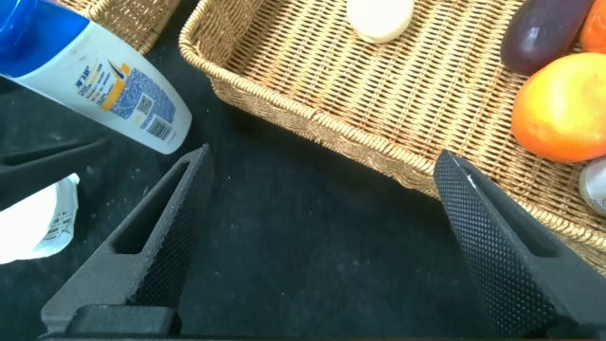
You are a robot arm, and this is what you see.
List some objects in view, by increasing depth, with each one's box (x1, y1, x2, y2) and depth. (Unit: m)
1. white blue bottle: [0, 0, 191, 154], 0.164 m
2. orange fruit: [511, 53, 606, 162], 0.201 m
3. white round object: [579, 158, 606, 215], 0.219 m
4. purple eggplant: [501, 0, 594, 76], 0.222 m
5. white round object: [348, 0, 415, 44], 0.266 m
6. white round object: [0, 184, 58, 264], 0.266 m
7. white plastic cup: [0, 174, 80, 264], 0.267 m
8. wicker basket: [180, 0, 606, 275], 0.273 m

